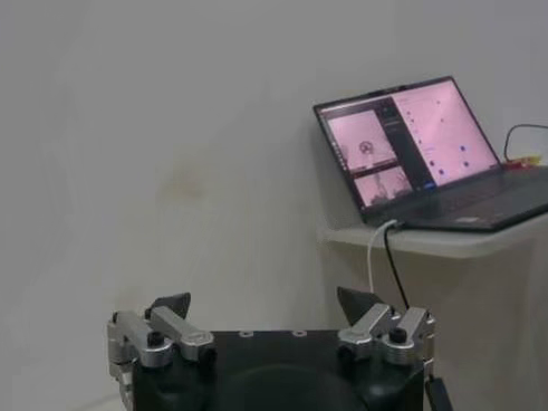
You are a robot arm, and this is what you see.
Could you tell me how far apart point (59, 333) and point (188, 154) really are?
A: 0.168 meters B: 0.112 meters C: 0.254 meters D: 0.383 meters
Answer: D
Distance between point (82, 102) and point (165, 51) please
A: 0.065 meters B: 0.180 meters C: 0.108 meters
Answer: B
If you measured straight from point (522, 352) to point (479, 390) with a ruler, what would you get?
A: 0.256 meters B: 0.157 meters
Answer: B
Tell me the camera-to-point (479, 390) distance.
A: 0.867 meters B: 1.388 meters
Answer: A
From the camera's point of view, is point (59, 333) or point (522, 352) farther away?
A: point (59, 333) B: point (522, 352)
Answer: B
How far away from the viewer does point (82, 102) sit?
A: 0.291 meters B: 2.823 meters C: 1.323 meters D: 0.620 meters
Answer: D
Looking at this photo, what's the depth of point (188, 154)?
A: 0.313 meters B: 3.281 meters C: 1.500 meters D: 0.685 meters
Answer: D
